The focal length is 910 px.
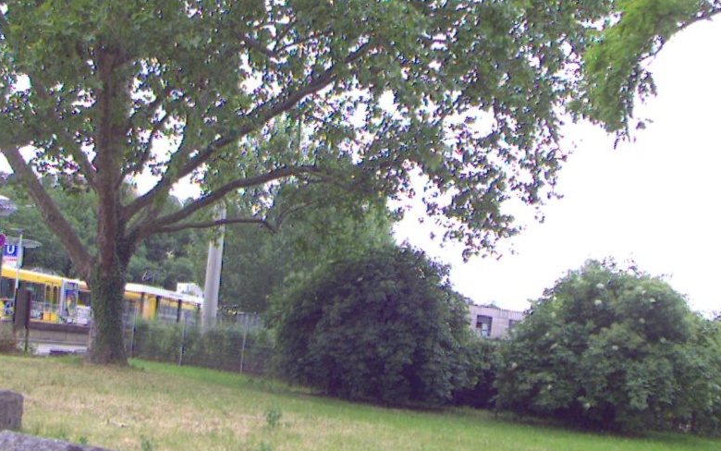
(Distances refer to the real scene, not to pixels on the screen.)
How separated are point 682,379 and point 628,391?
3.78 feet

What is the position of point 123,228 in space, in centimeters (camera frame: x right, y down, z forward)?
(-560, 6, 2136)

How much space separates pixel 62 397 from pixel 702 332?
14606 mm

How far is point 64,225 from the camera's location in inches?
839

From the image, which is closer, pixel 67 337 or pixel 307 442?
pixel 307 442

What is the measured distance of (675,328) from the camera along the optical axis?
20.9 m

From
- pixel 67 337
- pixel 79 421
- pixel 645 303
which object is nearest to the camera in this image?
pixel 79 421

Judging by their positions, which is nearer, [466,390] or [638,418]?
[638,418]

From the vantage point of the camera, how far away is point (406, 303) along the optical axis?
22966 millimetres

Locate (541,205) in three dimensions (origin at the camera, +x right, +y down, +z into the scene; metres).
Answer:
(4.20, -0.40, 22.00)

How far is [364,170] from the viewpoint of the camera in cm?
2030

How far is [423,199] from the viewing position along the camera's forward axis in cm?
2225

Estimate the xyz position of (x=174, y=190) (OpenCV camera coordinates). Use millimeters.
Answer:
(-4073, -722, 19903)

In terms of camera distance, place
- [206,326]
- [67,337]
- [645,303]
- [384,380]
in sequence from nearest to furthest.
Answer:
[645,303]
[384,380]
[206,326]
[67,337]

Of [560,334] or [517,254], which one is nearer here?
[560,334]

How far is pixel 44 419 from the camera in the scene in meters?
11.0

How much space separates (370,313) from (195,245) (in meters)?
23.1

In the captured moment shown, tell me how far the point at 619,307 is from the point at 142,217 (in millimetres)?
11654

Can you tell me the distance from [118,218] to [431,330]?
7.95 metres

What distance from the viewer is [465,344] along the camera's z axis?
23.5 metres

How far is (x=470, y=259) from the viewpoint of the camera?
24.0 m

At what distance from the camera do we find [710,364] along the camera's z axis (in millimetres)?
20792

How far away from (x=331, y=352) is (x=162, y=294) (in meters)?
36.3
